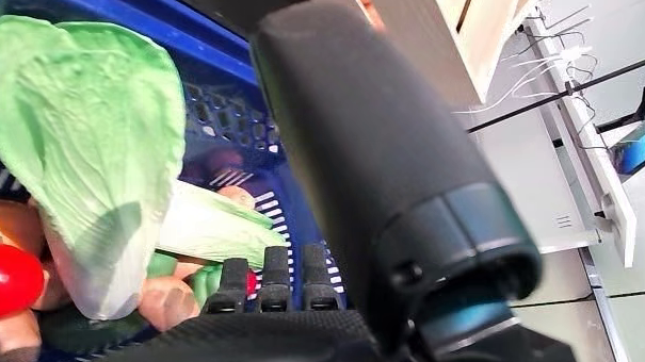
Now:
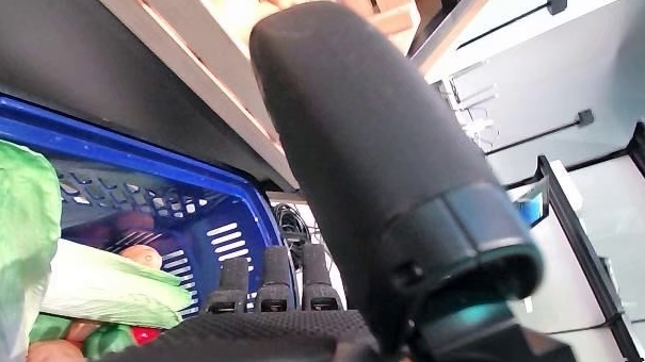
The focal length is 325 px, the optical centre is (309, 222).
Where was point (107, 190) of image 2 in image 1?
[212, 111]
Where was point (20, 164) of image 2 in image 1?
[140, 63]
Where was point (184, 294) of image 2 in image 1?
[278, 236]
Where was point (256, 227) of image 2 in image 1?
hidden
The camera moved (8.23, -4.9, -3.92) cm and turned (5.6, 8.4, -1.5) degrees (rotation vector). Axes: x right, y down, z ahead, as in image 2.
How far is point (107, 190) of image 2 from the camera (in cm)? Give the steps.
Same point in image 1: (212, 111)
Lens distortion: small
Corrected for the turn = (212, 111) rotated by (-5.6, -8.4, 1.5) degrees = (164, 137)
Disparity in x = 164 - 107 = 57 px
Pixels from centre = 164 - 309 = -145 px
Depth = (focal length * move right - pixels from centre * move ahead) / disparity = (325 * 8.23 - (-145) * (-3.92)) / 57 = (2674.75 - 568.4) / 57 = 2106.35 / 57 = 37.0 cm
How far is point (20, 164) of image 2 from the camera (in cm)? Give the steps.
Same point in image 1: (140, 63)
Lens distortion: small
Corrected for the turn = (140, 63) rotated by (-5.6, -8.4, 1.5) degrees = (88, 83)
Disparity in y = 83 - 164 = -81 px
Pixels from centre = 83 - 222 = -139 px
Depth = (focal length * move down - pixels from centre * move ahead) / disparity = (325 * (-4.9) - (-139) * (-3.92)) / (-81) = (-1592.5 - 544.88) / (-81) = -2137.38 / (-81) = 26.4 cm
